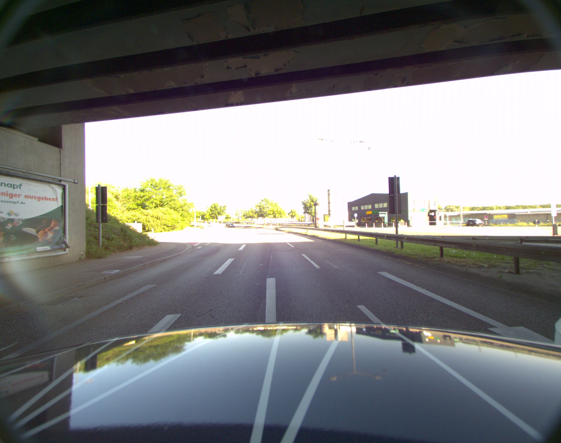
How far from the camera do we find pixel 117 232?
13.3 meters

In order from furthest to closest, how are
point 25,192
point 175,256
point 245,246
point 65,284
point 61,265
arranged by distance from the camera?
point 245,246 → point 175,256 → point 61,265 → point 25,192 → point 65,284

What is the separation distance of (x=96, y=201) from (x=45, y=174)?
262 cm

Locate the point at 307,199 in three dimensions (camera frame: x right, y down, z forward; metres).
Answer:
(7.25, -6.66, 54.37)

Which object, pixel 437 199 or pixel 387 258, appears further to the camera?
pixel 437 199

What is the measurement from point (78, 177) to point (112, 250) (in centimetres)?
395

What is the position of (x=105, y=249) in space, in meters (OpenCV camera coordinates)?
(-8.76, 1.28, 9.81)

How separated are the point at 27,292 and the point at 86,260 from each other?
13.6 ft

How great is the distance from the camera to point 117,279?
640 cm

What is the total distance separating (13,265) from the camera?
6076 millimetres

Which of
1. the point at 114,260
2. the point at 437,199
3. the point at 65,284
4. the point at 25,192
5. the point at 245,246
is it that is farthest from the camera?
the point at 437,199

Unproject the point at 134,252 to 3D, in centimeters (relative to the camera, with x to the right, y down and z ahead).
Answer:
(-857, 168, 1150)

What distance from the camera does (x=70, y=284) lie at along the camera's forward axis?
556 cm

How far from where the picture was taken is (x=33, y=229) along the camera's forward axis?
21.6 feet

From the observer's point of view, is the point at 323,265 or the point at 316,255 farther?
the point at 316,255

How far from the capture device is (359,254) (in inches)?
377

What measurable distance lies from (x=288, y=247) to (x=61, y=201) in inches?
422

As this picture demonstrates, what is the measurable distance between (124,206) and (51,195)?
54.5 metres

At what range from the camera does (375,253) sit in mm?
9003

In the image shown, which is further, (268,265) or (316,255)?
(316,255)

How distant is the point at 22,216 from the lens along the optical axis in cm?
636

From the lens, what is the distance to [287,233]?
97.9 feet

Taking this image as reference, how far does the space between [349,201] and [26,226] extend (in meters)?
57.7
